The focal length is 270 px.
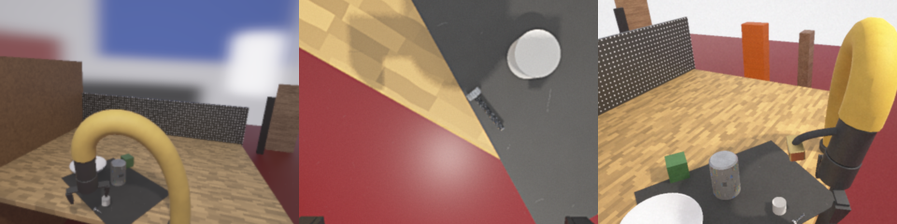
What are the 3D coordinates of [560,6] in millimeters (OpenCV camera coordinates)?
(90, -85, 210)

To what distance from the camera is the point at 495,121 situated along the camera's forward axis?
0.212m

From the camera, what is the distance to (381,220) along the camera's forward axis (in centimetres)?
107.2

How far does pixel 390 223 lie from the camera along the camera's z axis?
1.073m

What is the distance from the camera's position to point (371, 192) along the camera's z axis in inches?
41.86

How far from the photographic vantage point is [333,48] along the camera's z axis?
22.0 cm

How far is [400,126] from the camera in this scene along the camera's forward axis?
1038mm

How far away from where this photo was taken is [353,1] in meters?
0.216

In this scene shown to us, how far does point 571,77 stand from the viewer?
215mm

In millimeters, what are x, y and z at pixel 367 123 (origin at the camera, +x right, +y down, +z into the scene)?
(-292, 43, 1040)

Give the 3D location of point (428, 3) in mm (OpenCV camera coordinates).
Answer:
(-15, -84, 213)

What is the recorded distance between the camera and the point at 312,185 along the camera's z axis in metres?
1.065
